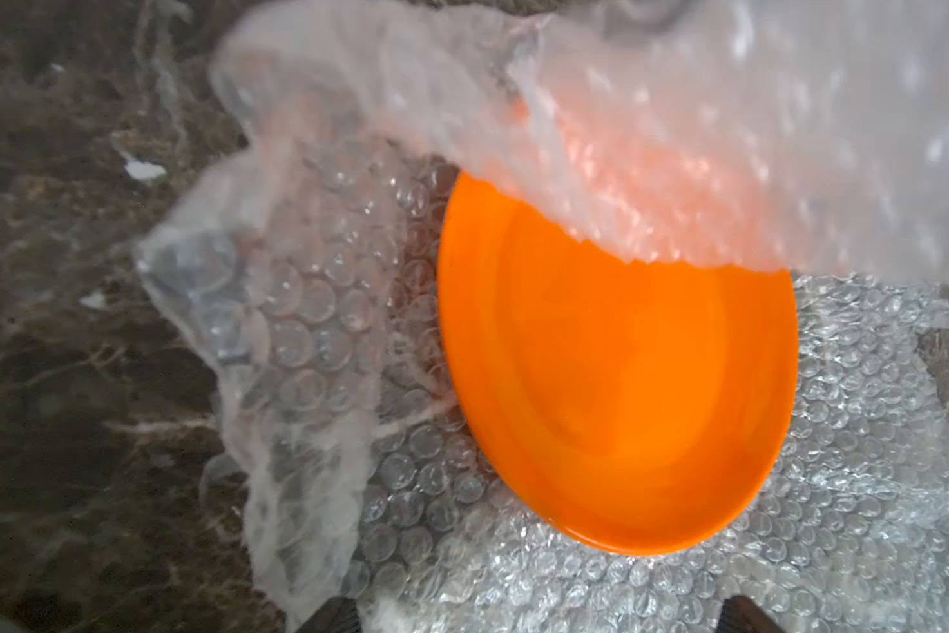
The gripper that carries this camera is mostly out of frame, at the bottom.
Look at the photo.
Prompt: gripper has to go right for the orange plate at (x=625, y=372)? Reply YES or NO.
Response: YES.

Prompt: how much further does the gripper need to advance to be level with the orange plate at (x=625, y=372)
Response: 0.076 metres.

